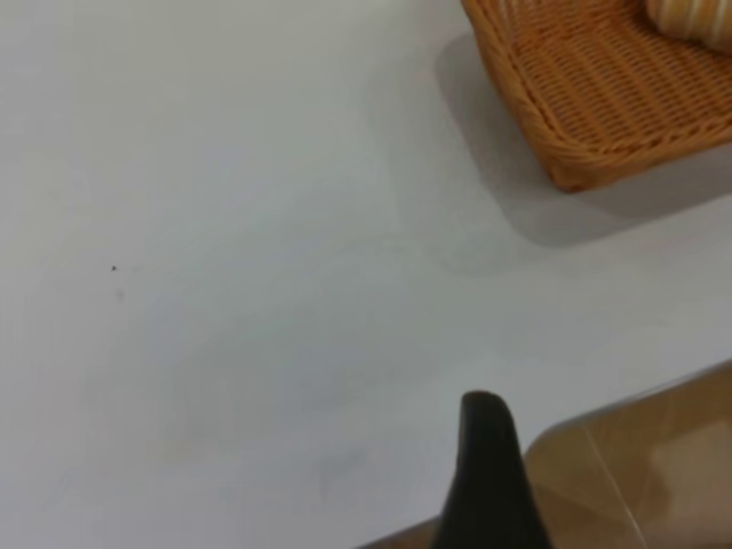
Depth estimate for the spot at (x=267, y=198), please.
503 mm
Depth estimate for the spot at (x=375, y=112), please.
534 mm
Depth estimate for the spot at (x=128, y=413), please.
437 mm
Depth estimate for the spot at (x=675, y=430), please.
1316 mm
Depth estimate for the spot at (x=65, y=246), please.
493 mm
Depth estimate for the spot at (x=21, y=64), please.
573 mm
